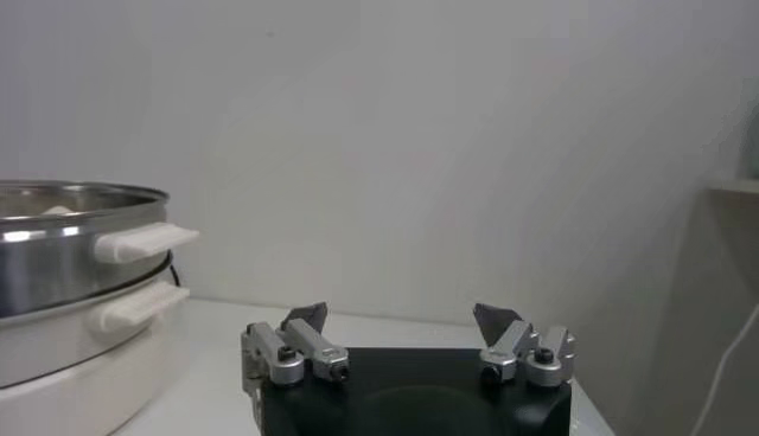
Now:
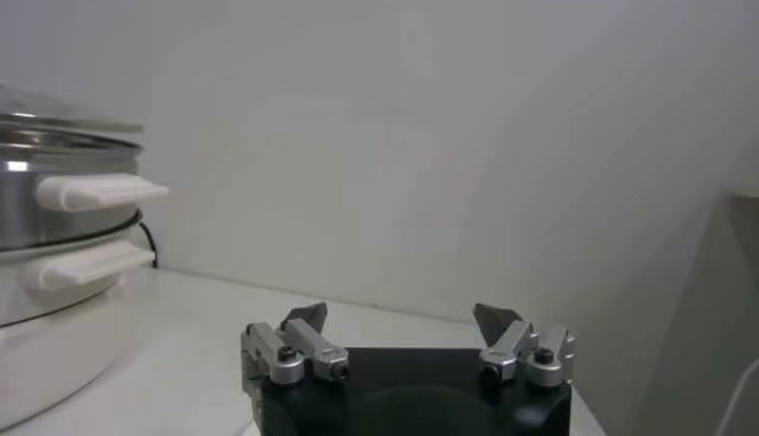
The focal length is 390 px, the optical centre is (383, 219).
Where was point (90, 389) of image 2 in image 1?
[141, 414]
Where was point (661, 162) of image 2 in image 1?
[642, 165]
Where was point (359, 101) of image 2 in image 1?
[358, 128]
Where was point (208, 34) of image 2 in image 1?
[213, 78]
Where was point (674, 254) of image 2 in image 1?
[662, 248]
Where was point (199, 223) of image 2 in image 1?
[217, 252]
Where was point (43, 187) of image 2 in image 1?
[99, 246]
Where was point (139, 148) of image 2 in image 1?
[165, 196]
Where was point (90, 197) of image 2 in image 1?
[138, 249]
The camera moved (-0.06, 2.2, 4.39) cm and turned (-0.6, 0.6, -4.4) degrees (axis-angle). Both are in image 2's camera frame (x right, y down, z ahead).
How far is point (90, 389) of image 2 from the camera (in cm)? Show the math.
In image 1: (141, 414)
Lens distortion: small
With the camera's turn undone = (141, 414) rotated by (0.6, -0.6, 4.4) degrees = (122, 391)
Parallax in x = 122 - 90 = 32 px
Pixels from centre = 122 - 383 = -261 px
Depth = (focal length * move right - pixels from centre * move ahead) / parallax = (390 * (-0.06) - (-261) * 4.39) / 32 = (-23.4 - (-1145.79)) / 32 = 1122.39 / 32 = 35.1 cm
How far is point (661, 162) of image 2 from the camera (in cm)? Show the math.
In image 1: (642, 165)
Lens distortion: small
With the camera's turn undone = (642, 165) rotated by (0.6, -0.6, 4.4) degrees = (640, 181)
Parallax in x = 640 - 661 = -21 px
Pixels from centre = 640 - 383 = 257 px
Depth = (focal length * move right - pixels from centre * move ahead) / parallax = (390 * (-0.06) - 257 * 4.39) / (-21) = (-23.4 - 1128.23) / (-21) = -1151.63 / (-21) = 54.8 cm
